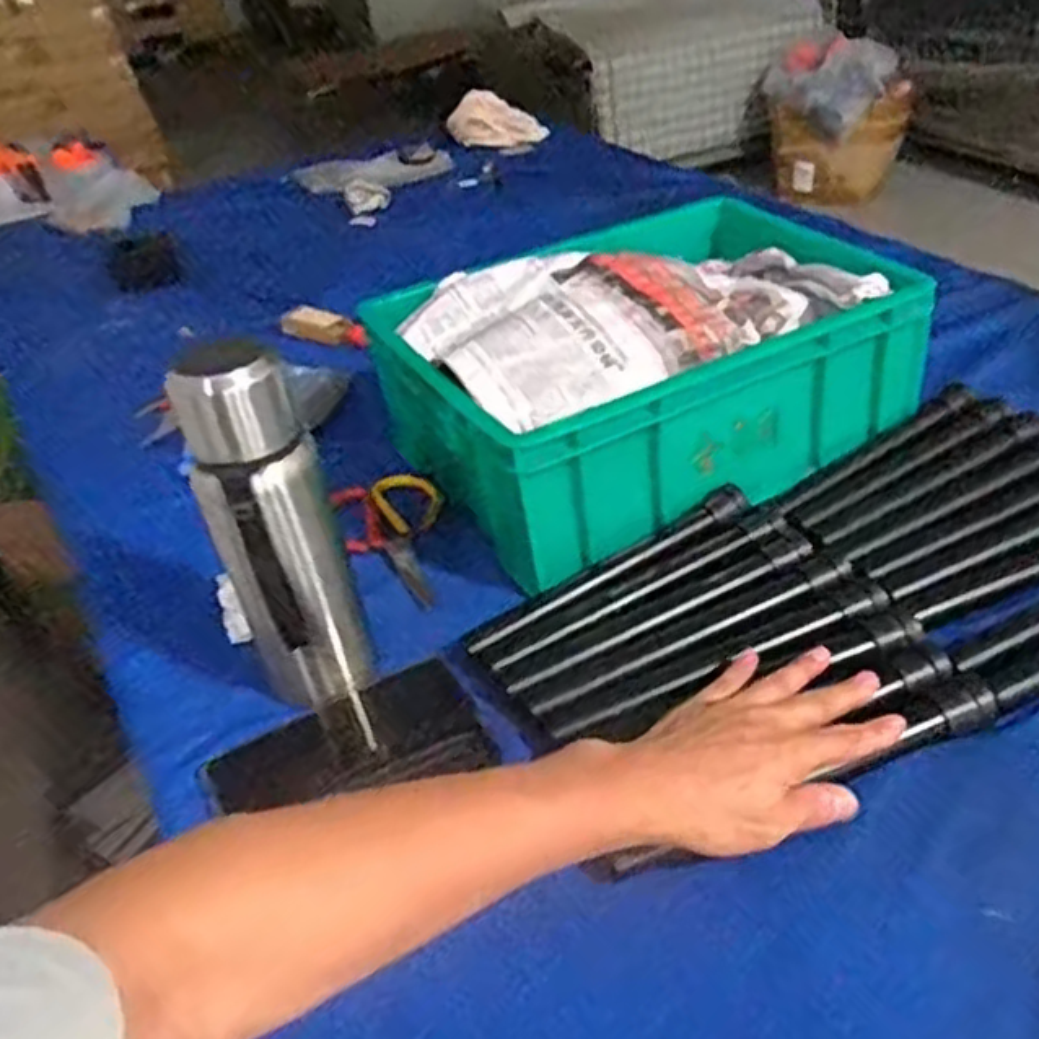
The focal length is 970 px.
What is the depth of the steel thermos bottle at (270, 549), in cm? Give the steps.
Edges: (217, 338), (323, 713)
Physical span ≈ 24.0 cm
Apparent span = √((323 − 217)² + (713 − 338)²) = 390 px
Depth = focal length × physical span ÷ apparent span = 970 × 24.0 ÷ 390 = 59.7 cm
